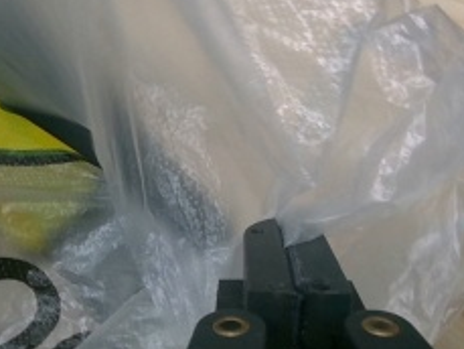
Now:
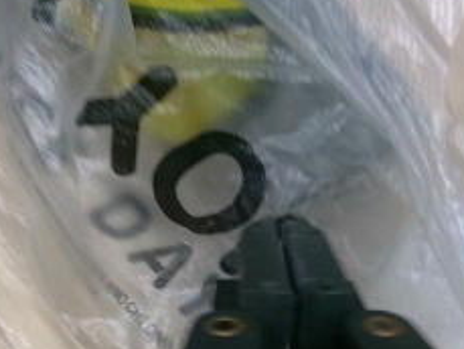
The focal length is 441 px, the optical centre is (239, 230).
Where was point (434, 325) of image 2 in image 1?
out of view
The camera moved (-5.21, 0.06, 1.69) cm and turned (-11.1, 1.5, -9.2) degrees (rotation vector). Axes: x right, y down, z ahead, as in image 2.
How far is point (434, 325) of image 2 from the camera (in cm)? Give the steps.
In image 1: out of view, so can't triangulate
Depth by eye ≈ 16.1 cm
